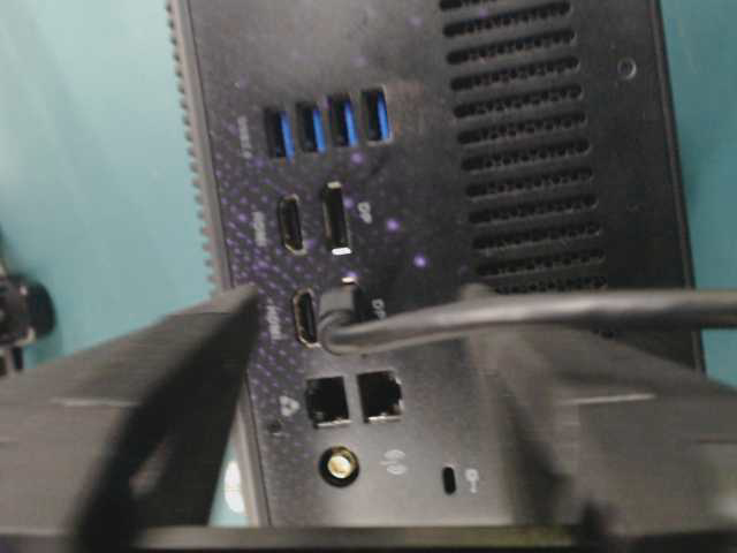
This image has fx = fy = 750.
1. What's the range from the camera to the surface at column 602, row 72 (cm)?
15.9
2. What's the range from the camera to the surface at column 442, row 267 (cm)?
16.9
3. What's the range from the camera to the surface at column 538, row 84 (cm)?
16.2
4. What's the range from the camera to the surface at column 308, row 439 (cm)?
17.9
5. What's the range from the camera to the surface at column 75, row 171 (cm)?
37.1
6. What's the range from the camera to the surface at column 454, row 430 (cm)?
17.2
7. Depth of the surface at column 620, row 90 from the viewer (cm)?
15.9
